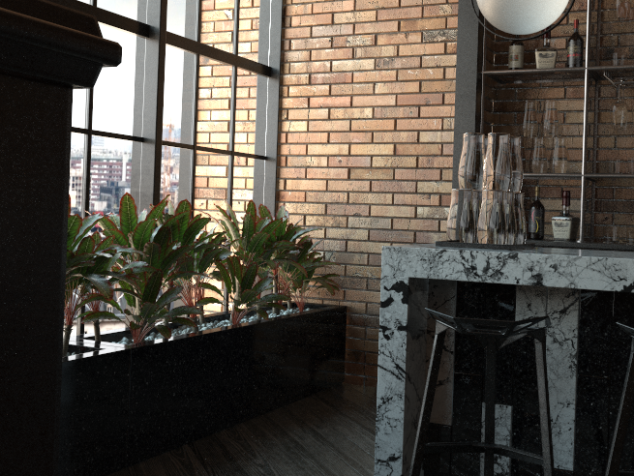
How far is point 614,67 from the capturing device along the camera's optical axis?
14.6 ft

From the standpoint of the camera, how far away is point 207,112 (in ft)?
15.5

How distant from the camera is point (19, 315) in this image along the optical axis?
643 millimetres

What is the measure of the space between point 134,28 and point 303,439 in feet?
6.84

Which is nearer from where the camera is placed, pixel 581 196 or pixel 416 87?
pixel 581 196

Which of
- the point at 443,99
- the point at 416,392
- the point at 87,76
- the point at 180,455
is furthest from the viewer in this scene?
the point at 443,99

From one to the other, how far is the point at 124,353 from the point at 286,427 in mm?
1071

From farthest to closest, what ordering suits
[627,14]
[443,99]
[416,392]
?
[443,99], [627,14], [416,392]

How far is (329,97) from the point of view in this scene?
5.16 m

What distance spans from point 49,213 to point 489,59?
4.64m

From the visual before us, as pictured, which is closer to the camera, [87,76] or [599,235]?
[87,76]

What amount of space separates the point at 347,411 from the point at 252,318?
2.34ft

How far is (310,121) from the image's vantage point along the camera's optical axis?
5217 millimetres

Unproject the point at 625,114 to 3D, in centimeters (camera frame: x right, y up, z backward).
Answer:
(163, 65, -449)

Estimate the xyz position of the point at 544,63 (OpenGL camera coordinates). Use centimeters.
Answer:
(126, 97, -472)

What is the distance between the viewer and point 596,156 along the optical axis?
191 inches

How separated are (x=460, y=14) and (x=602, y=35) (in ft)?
2.74

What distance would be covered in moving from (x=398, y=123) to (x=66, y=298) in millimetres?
2416

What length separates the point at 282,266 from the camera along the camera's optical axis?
4748 mm

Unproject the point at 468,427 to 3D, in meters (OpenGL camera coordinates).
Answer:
(0.53, -0.66, -3.02)

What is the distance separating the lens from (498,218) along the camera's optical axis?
3034 millimetres

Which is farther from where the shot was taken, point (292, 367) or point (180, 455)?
point (292, 367)

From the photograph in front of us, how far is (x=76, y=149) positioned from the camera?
3.82m
